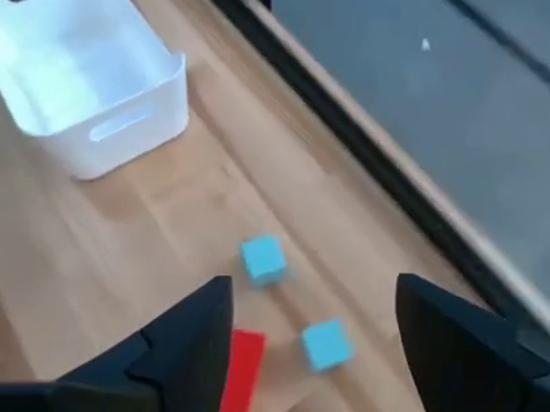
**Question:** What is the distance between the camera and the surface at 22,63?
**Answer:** about 447 mm

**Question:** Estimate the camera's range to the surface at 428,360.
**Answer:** about 86 mm

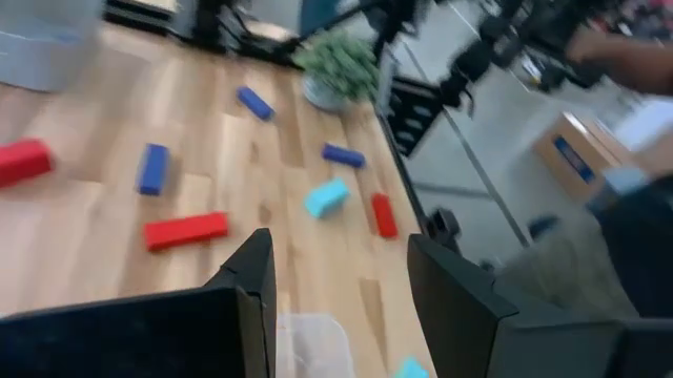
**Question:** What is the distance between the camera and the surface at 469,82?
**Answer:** about 857 mm

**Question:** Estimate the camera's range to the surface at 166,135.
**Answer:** about 486 mm

